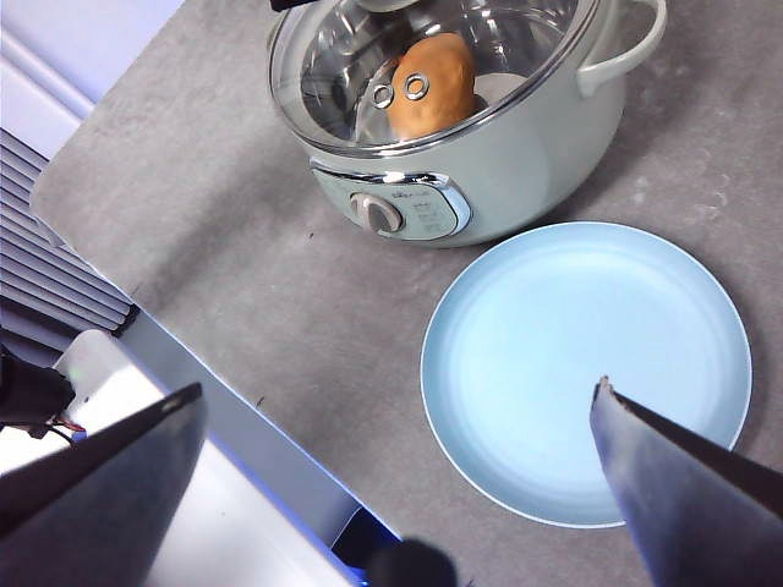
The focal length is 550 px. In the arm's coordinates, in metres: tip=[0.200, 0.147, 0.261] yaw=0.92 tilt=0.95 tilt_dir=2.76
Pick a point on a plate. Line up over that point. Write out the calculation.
Plate: at (586, 356)
Where the gripper would land: (539, 531)
Error right in the picture ≈ 0.044 m
Error up in the picture ≈ 0.105 m
Picture right, in the arm's axes = (cos(yaw), sin(yaw)) = (cos(0.92), sin(0.92)) = (0.606, 0.796)
Picture up, in the arm's axes = (-sin(yaw), cos(yaw)) = (-0.796, 0.606)
Move = error right × picture right + error up × picture up = 0.044 × (0.606, 0.796) + 0.105 × (-0.796, 0.606) = (-0.057, 0.099) m
Target = tip + move = (0.200, 0.147) + (-0.057, 0.099) = (0.143, 0.246) m
Distance to move = √((-0.057)² + 0.099²) = 0.114 m
Lined up before moving (within 0.02 m)? 0.114 ≥ 0.02, so no
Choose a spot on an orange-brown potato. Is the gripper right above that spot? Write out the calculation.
Orange-brown potato: at (431, 83)
Where the gripper would land: (539, 531)
Error right in the picture ≈ -0.027 m
Error up in the picture ≈ 0.278 m
Picture right, in the arm's axes = (cos(yaw), sin(yaw)) = (cos(0.92), sin(0.92)) = (0.606, 0.796)
Picture up, in the arm's axes = (-sin(yaw), cos(yaw)) = (-0.796, 0.606)
Move = error right × picture right + error up × picture up = -0.027 × (0.606, 0.796) + 0.278 × (-0.796, 0.606) = (-0.238, 0.147) m
Target = tip + move = (0.200, 0.147) + (-0.238, 0.147) = (-0.038, 0.294) m
Distance to move = √((-0.238)² + 0.147²) = 0.280 m
Lined up (within 0.02 m)? 0.280 ≥ 0.02, so no
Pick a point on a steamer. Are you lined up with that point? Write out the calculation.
Steamer: at (526, 146)
Where the gripper would land: (539, 531)
Error right in the picture ≈ 0.030 m (measured parallel to the ground, though from here the point appears left of the landing spot)
Error up in the picture ≈ 0.208 m
Picture right, in the arm's axes = (cos(yaw), sin(yaw)) = (cos(0.92), sin(0.92)) = (0.606, 0.796)
Picture up, in the arm's axes = (-sin(yaw), cos(yaw)) = (-0.796, 0.606)
Move = error right × picture right + error up × picture up = 0.030 × (0.606, 0.796) + 0.208 × (-0.796, 0.606) = (-0.147, 0.150) m
Target = tip + move = (0.200, 0.147) + (-0.147, 0.150) = (0.053, 0.297) m
Distance to move = √((-0.147)² + 0.150²) = 0.210 m
Lined up (within 0.02 m)? 0.210 ≥ 0.02, so no
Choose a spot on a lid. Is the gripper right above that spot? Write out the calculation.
Lid: at (330, 73)
Where the gripper would land: (539, 531)
Error right in the picture ≈ -0.115 m
Error up in the picture ≈ 0.338 m
Picture right, in the arm's axes = (cos(yaw), sin(yaw)) = (cos(0.92), sin(0.92)) = (0.606, 0.796)
Picture up, in the arm's axes = (-sin(yaw), cos(yaw)) = (-0.796, 0.606)
Move = error right × picture right + error up × picture up = -0.115 × (0.606, 0.796) + 0.338 × (-0.796, 0.606) = (-0.339, 0.113) m
Target = tip + move = (0.200, 0.147) + (-0.339, 0.113) = (-0.139, 0.260) m
Distance to move = √((-0.339)² + 0.113²) = 0.357 m
Lined up (within 0.02 m)? 0.357 ≥ 0.02, so no
